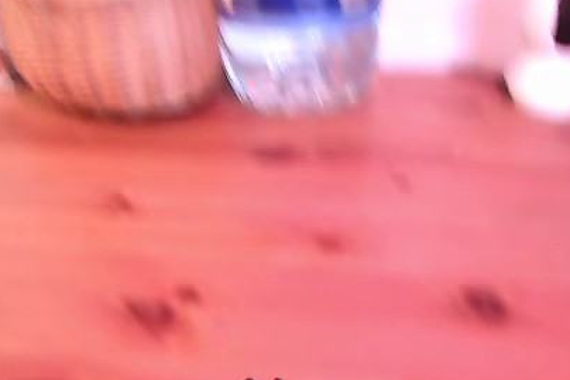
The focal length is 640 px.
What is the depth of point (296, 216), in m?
0.46
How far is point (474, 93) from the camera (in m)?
0.63
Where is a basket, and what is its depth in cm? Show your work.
Position in the image: (110, 34)
Edge pixels: (0, 20), (216, 20)
Size in the image = 216 - 0 = 216 px
Actual size: about 19.7 cm
Depth = focal length * actual size / size in the image = 640 * 19.7 / 216 = 58.4 cm
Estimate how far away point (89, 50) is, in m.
0.55
